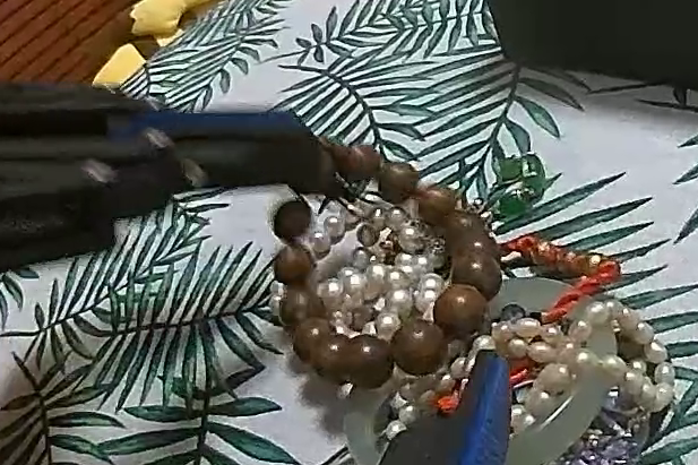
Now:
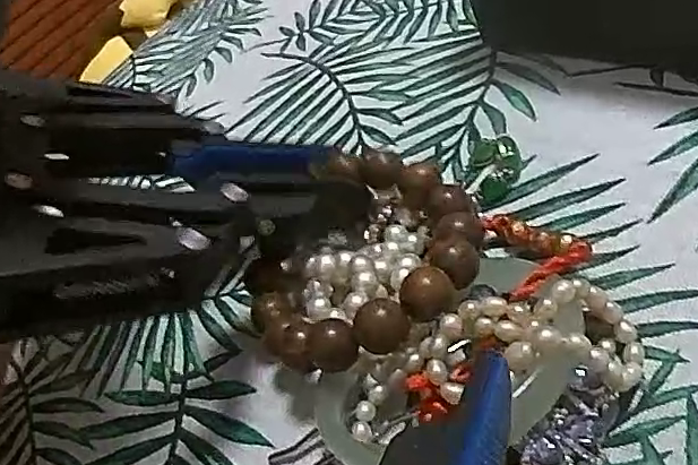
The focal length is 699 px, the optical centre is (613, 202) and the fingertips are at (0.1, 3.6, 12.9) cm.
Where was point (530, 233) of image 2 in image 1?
[558, 252]
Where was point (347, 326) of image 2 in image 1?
[384, 344]
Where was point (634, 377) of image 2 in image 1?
[665, 397]
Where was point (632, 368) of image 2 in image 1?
[664, 388]
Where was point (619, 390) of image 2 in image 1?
[651, 411]
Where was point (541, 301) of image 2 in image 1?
[575, 323]
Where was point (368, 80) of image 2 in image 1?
[388, 94]
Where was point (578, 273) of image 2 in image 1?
[608, 293]
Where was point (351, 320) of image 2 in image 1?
[388, 340]
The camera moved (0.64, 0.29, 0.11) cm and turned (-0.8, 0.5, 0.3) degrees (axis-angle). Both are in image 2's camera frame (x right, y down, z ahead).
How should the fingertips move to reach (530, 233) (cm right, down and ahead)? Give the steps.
Same point in image 1: (558, 252)
Lens distortion: small
Without the rotation = (558, 252) rotated by (0.8, -0.5, -0.3) degrees = (552, 243)
Disparity in x = 552 - 530 = 22 px
Pixels from centre = 552 - 613 = -61 px
Depth = (focal length · move right - pixels from centre · move ahead) / disparity = (699 · 0.64 - (-61) · 0.11) / 22 = (447.36 - (-6.71)) / 22 = 454.07 / 22 = 20.6 cm
Right of the camera = (x - centre x) · depth / focal length = (530 - 613) · 20.6 / 699 = -2.4 cm
Down from the camera = (y - centre y) · depth / focal length = (233 - 202) · 20.6 / 699 = 0.9 cm
Offset = (right, down, depth) - fingertips = (-2.4, 0.9, 20.6) - (0.1, 3.6, 12.9) = (-2.5, -2.7, 7.7) cm
Between the fingers? no
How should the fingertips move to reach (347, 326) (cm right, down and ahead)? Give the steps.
Same point in image 1: (384, 344)
Lens distortion: too large to triangulate
Estimated depth ≈ 16.0 cm
Right of the camera ≈ -6.5 cm
Down from the camera ≈ 3.0 cm
Offset = (right, down, depth) - fingertips = (-6.5, 3.0, 16.0) - (0.1, 3.6, 12.9) = (-6.6, -0.6, 3.1) cm
Between the fingers? no
